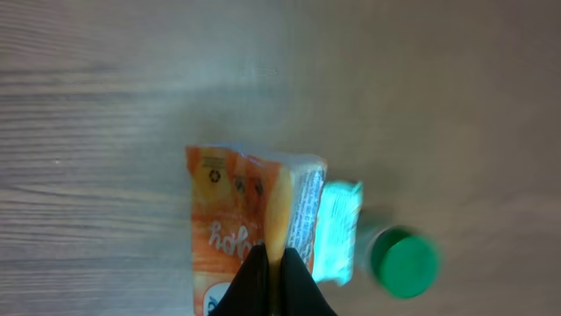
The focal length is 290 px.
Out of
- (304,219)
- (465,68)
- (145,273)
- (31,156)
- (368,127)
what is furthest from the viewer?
(465,68)

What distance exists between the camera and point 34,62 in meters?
0.255

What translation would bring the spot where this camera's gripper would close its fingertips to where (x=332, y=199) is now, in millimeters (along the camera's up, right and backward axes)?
(-12, 59, -214)

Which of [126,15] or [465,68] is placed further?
[465,68]

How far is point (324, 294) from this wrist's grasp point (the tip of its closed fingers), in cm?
30.0

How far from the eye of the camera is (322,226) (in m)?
0.311

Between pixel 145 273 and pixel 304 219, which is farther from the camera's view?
pixel 145 273

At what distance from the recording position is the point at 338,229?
31.3cm

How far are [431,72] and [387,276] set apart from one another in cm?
25.1

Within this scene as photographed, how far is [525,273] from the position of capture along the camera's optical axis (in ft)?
1.429

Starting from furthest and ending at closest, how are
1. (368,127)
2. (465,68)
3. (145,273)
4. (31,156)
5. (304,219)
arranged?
(465,68), (368,127), (145,273), (31,156), (304,219)

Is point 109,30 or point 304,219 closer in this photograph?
point 304,219

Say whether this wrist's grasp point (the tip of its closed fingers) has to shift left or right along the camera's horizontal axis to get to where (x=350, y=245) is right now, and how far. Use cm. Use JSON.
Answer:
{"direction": "right", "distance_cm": 8.2}

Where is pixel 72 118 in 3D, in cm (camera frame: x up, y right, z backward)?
(3.6, -19.5, -26.7)

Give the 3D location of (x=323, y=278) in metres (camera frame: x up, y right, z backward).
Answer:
(-0.141, 0.052, -0.328)

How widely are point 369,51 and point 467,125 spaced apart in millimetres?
173

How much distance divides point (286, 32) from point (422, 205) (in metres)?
0.278

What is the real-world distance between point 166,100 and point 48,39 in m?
0.113

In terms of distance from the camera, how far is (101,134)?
27.4cm

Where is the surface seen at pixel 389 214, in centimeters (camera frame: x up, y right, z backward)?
(-7.4, 14.3, -36.3)

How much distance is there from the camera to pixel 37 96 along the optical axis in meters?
0.258

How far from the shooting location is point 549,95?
40.5 cm

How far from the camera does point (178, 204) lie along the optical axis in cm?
29.9

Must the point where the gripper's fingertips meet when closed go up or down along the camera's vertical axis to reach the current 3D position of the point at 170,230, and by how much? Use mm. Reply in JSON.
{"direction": "down", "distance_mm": 43}

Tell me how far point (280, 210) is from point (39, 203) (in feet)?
0.960

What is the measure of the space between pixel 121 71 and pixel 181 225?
165 mm

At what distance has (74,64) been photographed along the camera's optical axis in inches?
10.33
